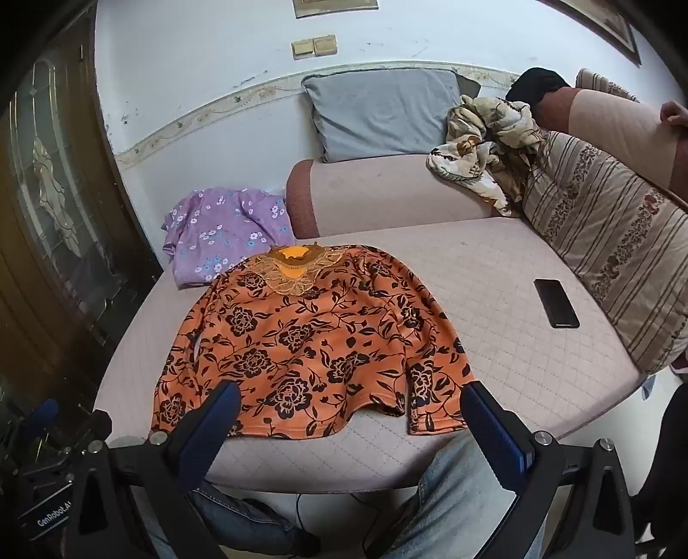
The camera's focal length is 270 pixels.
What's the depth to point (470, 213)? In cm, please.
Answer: 81.8 cm.
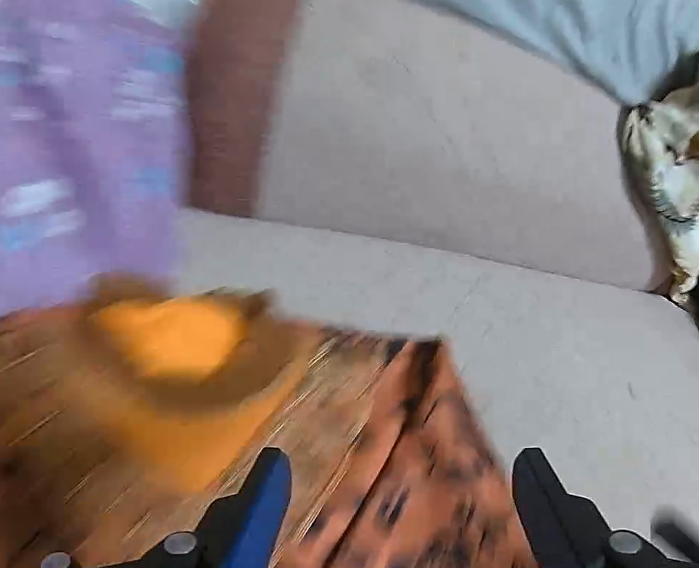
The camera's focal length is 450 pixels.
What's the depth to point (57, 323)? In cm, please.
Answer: 24.8 cm.
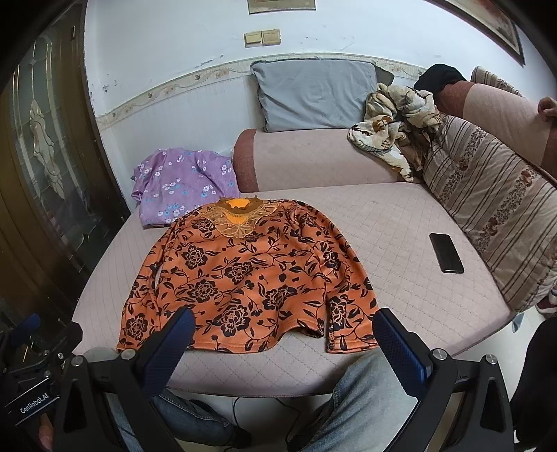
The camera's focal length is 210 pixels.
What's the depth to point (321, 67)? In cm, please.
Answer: 70.8 cm.
